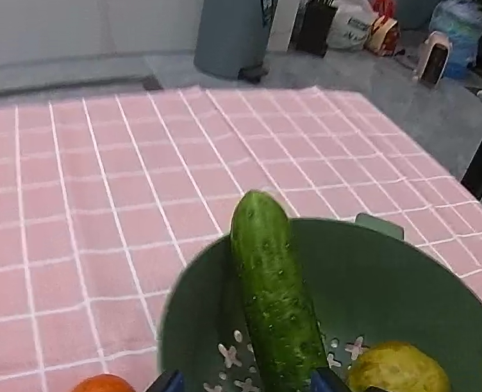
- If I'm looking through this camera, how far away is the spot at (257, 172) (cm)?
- Roughly 45.3 cm
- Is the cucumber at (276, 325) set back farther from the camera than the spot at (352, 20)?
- No
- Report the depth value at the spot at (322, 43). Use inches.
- Roughly 77.6 in
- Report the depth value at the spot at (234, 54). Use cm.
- Roughly 156.5 cm
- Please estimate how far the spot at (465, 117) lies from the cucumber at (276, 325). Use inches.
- Roughly 74.5 in
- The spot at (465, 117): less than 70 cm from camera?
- No
